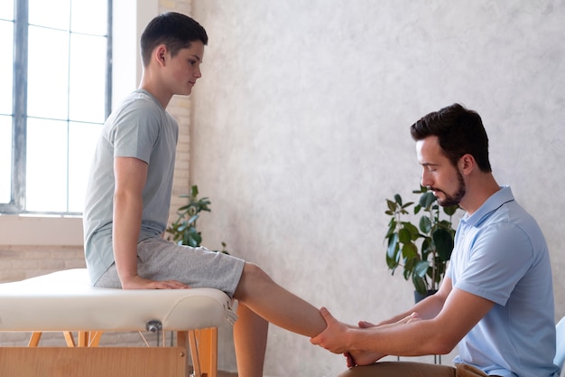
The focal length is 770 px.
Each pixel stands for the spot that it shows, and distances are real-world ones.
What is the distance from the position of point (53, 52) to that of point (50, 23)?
0.20 metres

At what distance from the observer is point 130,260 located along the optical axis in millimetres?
2072

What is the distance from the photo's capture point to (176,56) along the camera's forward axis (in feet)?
7.68

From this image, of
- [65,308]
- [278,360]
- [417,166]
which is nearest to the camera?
[65,308]

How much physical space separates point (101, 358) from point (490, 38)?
93.9 inches

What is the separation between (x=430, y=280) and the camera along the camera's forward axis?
375 centimetres

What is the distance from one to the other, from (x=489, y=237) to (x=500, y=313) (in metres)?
0.19

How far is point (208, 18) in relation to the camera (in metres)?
5.20

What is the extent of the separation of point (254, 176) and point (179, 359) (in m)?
2.90

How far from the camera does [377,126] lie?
405 centimetres

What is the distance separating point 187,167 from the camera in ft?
17.4

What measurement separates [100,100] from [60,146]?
1.41ft

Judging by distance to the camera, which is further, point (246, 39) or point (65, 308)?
point (246, 39)

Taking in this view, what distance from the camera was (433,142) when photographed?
2045 millimetres

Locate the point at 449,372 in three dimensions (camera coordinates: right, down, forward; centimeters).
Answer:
(44, 49, 203)

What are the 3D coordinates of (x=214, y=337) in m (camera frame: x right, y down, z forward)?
(-0.22, 0.47, 2.46)

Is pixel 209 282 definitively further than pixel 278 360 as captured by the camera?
No

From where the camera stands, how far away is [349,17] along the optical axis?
13.9ft

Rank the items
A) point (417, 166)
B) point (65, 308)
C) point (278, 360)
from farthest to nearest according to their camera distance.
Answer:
1. point (278, 360)
2. point (417, 166)
3. point (65, 308)

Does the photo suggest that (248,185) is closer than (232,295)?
No

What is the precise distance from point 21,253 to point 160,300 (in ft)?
9.70

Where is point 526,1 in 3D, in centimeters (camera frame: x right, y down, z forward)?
(107, -82, 337)

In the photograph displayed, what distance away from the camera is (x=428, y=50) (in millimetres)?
3826
